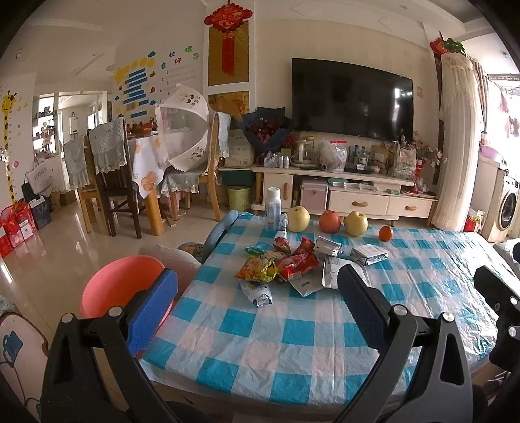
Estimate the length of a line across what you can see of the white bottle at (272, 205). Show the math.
Actual size: about 13.8 cm
Endpoints: (272, 230), (273, 187)
Apparent size = sqrt((273 - 272)^2 + (230 - 187)^2) = 43 px
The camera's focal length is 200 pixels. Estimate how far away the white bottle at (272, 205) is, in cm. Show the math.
Depth = focal length * actual size / apparent size = 200 * 13.8 / 43 = 64.2 cm
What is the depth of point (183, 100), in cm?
117.4
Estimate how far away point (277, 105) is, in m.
1.608
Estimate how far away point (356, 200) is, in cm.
150.1
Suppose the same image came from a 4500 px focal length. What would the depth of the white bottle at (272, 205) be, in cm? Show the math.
Depth = focal length * actual size / apparent size = 4500 * 13.8 / 43 = 1444.2 cm
